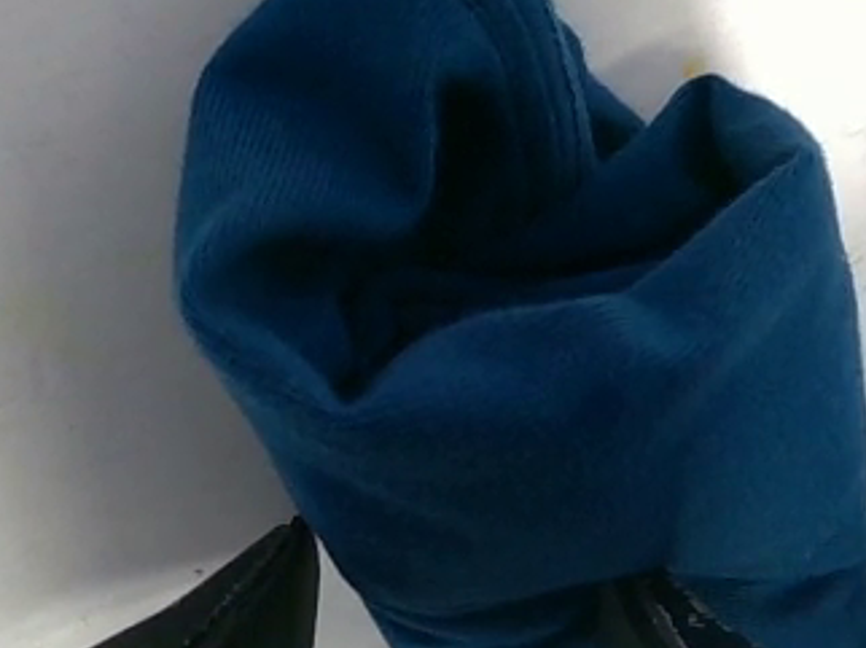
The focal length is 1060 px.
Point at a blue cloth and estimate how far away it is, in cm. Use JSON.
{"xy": [533, 334], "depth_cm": 11.5}
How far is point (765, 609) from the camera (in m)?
0.148
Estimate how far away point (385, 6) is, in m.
0.108
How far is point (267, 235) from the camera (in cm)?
10.9
